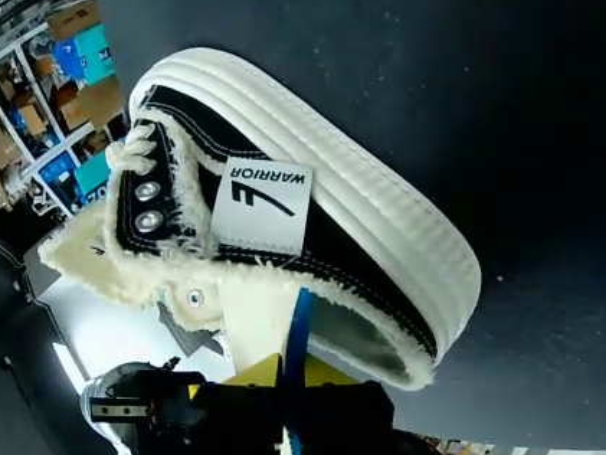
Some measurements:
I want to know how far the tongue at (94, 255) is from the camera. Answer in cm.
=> 14.8 centimeters
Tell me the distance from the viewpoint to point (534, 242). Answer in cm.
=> 8.3 centimeters
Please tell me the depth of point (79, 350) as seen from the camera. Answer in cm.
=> 244.9 centimeters
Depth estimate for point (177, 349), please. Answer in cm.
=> 274.4 centimeters
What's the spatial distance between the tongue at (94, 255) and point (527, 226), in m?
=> 0.212 meters
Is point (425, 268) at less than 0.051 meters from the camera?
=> no
